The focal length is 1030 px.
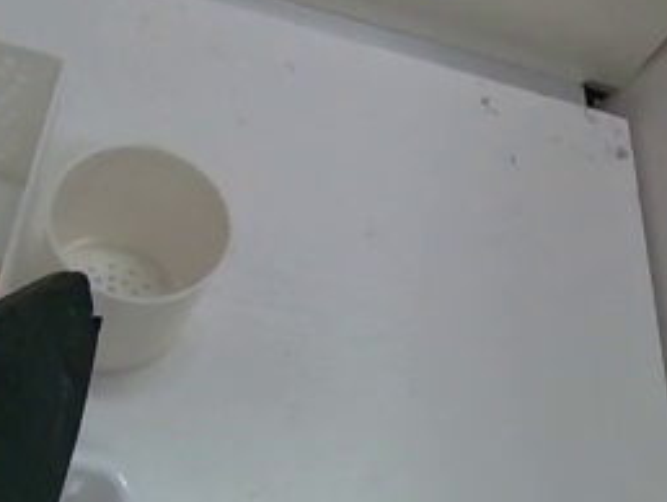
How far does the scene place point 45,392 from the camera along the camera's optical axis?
0.135m

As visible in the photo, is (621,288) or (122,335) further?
(621,288)

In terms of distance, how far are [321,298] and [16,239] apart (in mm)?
185

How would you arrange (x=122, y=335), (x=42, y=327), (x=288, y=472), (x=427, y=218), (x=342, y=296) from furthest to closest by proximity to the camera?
(x=427, y=218) > (x=342, y=296) > (x=288, y=472) > (x=122, y=335) > (x=42, y=327)

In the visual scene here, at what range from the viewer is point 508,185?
619 millimetres

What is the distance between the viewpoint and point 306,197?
566 millimetres

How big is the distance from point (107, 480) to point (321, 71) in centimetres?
28.7

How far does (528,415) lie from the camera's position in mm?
546

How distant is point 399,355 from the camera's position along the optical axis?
537mm

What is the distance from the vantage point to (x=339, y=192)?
0.575 metres

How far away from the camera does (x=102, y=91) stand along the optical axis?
0.553 metres

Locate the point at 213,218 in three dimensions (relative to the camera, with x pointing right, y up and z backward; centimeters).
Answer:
(-5.1, 1.5, -45.1)

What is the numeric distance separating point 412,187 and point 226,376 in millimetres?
166

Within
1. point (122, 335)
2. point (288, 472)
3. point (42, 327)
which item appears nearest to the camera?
point (42, 327)

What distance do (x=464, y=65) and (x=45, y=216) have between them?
0.341 meters

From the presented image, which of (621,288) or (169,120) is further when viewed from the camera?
(621,288)

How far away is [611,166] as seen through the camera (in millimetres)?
659

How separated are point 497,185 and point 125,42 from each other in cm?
23.3

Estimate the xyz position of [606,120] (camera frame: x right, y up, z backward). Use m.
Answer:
(0.186, 0.089, -0.680)

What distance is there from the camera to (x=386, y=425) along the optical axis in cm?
51.5

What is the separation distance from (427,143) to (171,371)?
0.216 m

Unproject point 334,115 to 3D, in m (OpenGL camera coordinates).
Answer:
(0.001, 0.080, -0.601)
